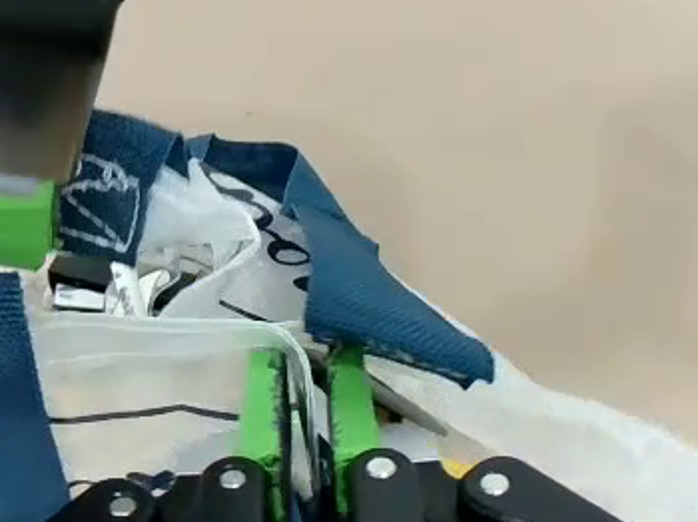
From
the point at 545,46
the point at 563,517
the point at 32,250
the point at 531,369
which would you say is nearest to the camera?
the point at 563,517

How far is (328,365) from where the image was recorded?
14.3cm

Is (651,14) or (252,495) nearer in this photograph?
(252,495)

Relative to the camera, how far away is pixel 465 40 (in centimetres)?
48.9

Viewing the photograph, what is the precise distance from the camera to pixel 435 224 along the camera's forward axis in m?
0.438

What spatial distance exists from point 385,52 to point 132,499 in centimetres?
41.9

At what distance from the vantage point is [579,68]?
1.631 ft

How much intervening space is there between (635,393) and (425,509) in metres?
0.364

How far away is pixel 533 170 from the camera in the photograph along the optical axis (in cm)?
46.2

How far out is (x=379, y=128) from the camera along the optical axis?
455 mm

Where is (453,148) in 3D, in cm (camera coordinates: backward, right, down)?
(-45.8, 6.8, -7.2)

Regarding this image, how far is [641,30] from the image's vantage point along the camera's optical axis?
521mm

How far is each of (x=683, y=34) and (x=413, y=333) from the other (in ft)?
1.634

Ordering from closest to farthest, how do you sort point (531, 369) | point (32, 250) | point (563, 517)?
point (563, 517) → point (32, 250) → point (531, 369)

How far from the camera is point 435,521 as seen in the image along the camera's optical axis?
100 mm

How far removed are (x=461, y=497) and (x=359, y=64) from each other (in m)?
0.403

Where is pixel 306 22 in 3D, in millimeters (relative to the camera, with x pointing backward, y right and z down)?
(-473, -29, -162)

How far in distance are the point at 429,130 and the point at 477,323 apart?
0.130 m

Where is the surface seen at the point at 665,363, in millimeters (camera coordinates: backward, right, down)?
(-431, 202, 68)

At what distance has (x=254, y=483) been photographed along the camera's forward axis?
0.338ft

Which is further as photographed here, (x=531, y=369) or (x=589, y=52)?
(x=589, y=52)

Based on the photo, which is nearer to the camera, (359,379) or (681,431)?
(359,379)

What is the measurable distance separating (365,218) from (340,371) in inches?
11.67
